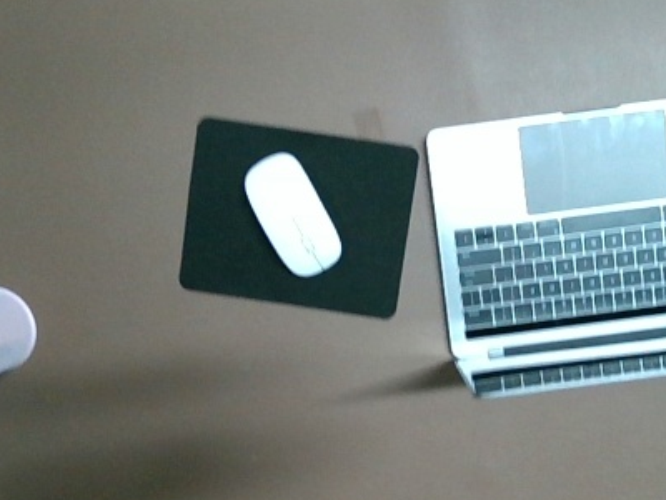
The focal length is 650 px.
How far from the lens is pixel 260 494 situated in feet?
2.04

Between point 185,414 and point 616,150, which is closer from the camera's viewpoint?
point 616,150

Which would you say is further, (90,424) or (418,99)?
(90,424)

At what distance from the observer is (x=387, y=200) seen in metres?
0.60

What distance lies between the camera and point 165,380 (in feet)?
2.06

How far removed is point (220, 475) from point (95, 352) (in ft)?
0.55

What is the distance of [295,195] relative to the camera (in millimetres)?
586

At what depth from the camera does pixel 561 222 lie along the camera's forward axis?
0.58 metres

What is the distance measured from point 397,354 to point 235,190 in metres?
0.21

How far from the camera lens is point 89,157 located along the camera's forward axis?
0.62 meters

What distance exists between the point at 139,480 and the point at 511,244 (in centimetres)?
42.5

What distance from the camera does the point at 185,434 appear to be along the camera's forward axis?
627 mm

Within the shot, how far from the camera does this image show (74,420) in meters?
0.64

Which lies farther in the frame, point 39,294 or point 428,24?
point 39,294

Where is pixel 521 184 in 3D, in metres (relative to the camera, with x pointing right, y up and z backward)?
(0.173, 0.060, -0.581)

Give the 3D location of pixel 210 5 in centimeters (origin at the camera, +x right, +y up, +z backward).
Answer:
(-11.0, 22.0, -60.9)

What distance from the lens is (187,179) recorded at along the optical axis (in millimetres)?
617

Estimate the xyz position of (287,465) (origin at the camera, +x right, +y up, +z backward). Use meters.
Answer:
(-0.044, -0.209, -0.618)

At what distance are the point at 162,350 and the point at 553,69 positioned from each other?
0.45 meters

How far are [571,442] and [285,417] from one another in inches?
10.86

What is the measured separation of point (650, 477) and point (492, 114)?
0.38 meters
